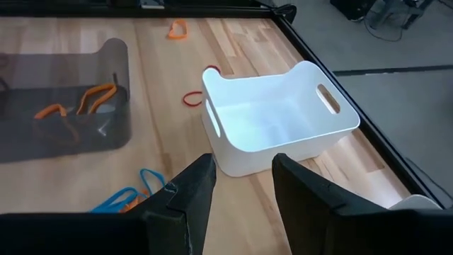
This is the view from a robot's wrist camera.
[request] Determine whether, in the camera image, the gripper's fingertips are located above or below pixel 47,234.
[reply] above
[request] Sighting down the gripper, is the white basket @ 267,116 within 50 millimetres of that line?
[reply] no
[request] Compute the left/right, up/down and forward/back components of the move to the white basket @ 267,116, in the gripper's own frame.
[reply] right: 58 millimetres; down: 65 millimetres; forward: 274 millimetres
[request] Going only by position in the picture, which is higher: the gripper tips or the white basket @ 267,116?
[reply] the white basket @ 267,116
